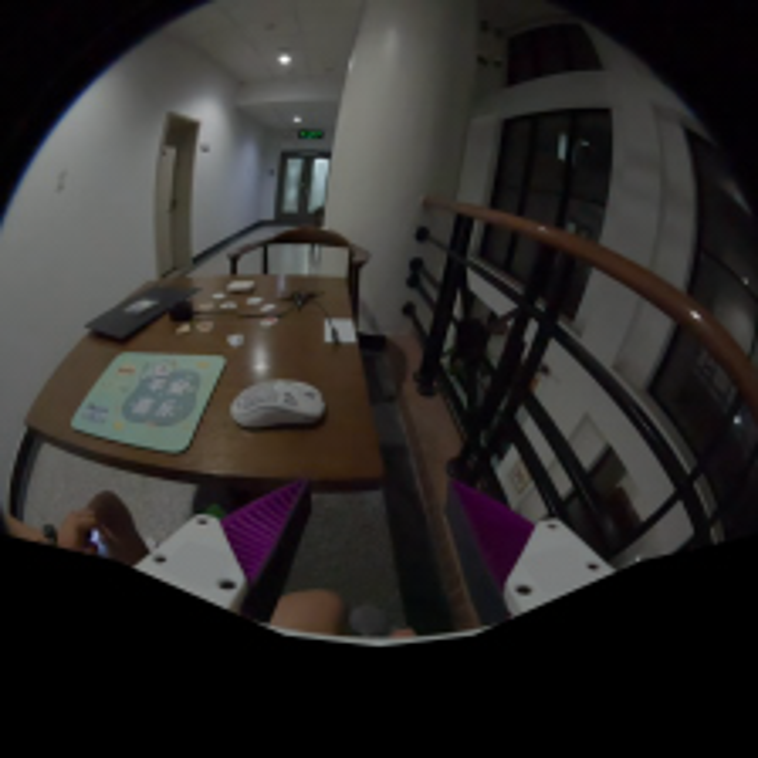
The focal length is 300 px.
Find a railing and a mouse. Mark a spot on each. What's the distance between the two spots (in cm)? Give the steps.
Railing: pixel (509, 340), depth ≈ 77.5 cm
Mouse: pixel (279, 404), depth ≈ 34.7 cm
Gap across the image ≈ 50.7 cm
Depth gap = 77.5 - 34.7 = 42.8 cm
Total distance = √(gap across the image² + depth gap²) = √(50.7² + 42.8²) = 66.4 cm
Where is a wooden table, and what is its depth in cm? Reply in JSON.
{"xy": [204, 441], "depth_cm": 31.4}
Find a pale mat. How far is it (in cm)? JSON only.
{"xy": [147, 400], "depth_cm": 33.9}
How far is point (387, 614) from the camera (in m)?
0.759
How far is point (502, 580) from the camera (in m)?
0.064
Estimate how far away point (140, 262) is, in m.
2.005
